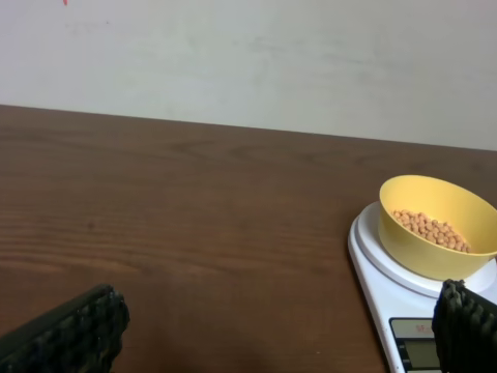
What's the distance to the pale-yellow bowl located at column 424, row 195 from the camera position in cm?
About 36.5cm.
Question for the scene: gripper goes 20cm ahead in its facing direction — is the white scale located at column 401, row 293 still beyond it?
No.
Measure the sideways offset of the pale-yellow bowl from the jaws. (in cm)
Right: 15.2cm.
What's the lateral misalignment of the white scale relative to the jaws in cm?
Right: 10.4cm.
